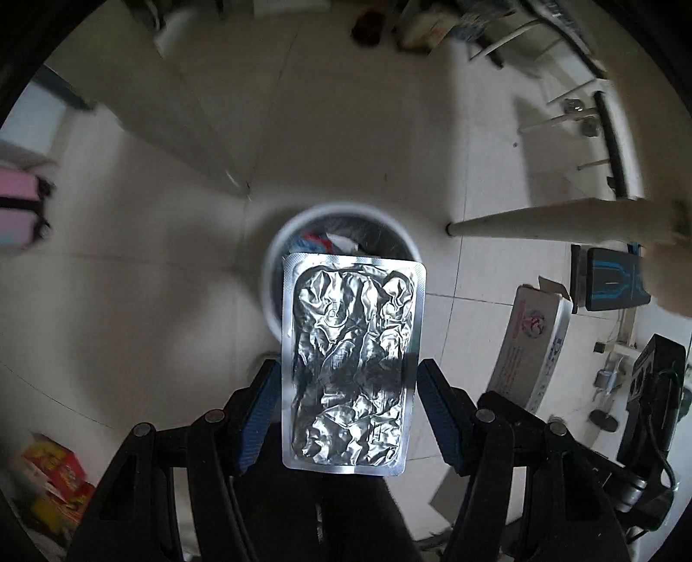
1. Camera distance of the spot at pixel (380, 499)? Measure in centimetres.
Maybe 39.9 cm.
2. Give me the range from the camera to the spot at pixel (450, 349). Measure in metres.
The depth is 0.718 m.
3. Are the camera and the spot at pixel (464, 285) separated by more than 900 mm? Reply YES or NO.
NO.
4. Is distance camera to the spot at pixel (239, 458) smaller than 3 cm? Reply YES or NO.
NO.
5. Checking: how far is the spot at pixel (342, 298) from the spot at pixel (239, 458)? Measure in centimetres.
Best guess: 7.8 cm.
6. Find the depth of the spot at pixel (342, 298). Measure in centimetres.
11.7 cm or so.
